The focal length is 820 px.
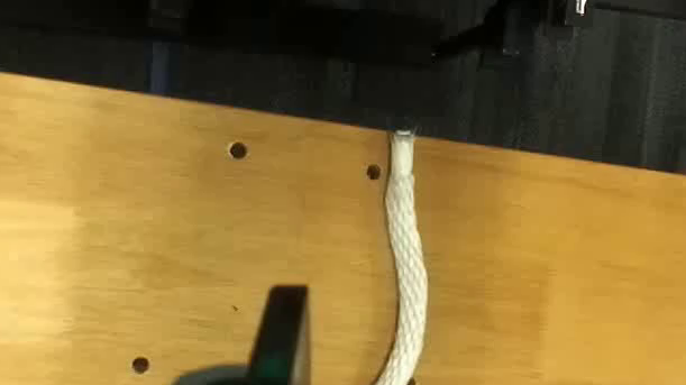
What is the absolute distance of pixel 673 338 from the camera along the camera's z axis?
53.0cm

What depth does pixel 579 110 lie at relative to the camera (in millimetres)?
1309

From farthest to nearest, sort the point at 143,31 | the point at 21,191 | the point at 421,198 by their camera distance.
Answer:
the point at 143,31, the point at 421,198, the point at 21,191

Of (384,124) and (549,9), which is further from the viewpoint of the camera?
(384,124)

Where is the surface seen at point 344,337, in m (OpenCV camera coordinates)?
(0.001, 0.087, 0.488)

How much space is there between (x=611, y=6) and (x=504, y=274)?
0.186 meters

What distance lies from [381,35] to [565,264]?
2.580ft

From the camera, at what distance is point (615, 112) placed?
132.1 cm

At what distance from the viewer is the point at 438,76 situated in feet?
4.147

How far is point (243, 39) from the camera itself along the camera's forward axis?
1202mm

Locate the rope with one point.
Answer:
(414, 293)

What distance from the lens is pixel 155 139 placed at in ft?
1.521

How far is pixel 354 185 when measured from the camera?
0.487 meters

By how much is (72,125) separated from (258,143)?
100mm

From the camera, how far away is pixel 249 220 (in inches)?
18.72

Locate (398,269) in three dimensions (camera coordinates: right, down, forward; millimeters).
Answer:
(33, 46, 489)

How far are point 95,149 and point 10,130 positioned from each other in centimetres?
4.4

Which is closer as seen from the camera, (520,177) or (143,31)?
(520,177)
